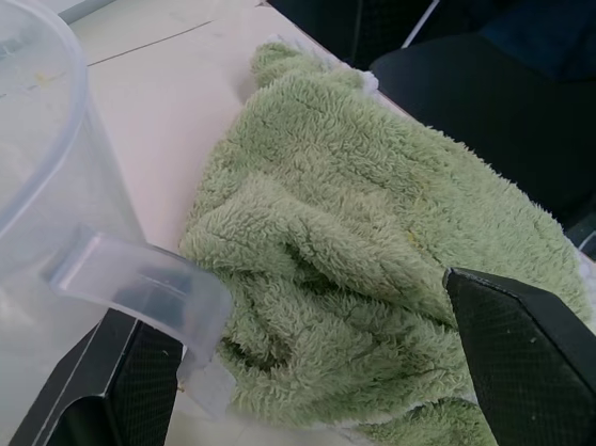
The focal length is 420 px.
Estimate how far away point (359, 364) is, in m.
0.111
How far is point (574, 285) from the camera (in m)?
0.135
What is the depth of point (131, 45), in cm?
24.8
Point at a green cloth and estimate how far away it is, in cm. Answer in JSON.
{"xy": [372, 300], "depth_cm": 11.6}
